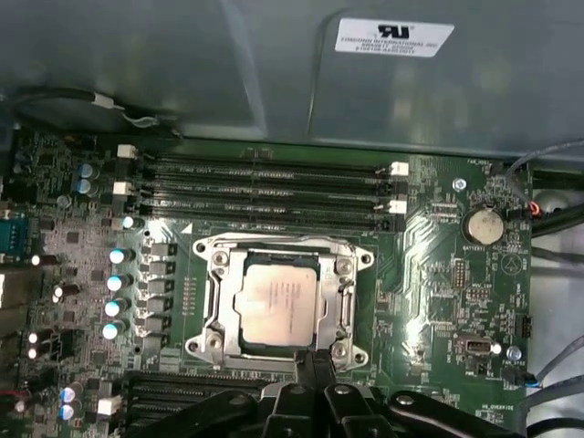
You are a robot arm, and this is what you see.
In camera coordinates, point (x=245, y=301) has a depth of 0.199 m.
Of point (x=203, y=124) and point (x=489, y=88), the shallower in depth is point (x=489, y=88).
Point (x=421, y=296) sits 0.206 m from the camera.
In camera coordinates, point (x=375, y=112) has a depth of 0.159 m.
Out of point (x=271, y=26) and point (x=41, y=243), the one further from the camera is point (x=41, y=243).
The distance separating point (x=421, y=296) and point (x=489, y=88) is roughly 0.119 m.
In the real scene, point (x=271, y=26) and point (x=203, y=124) are separated by 0.105 m, point to point.
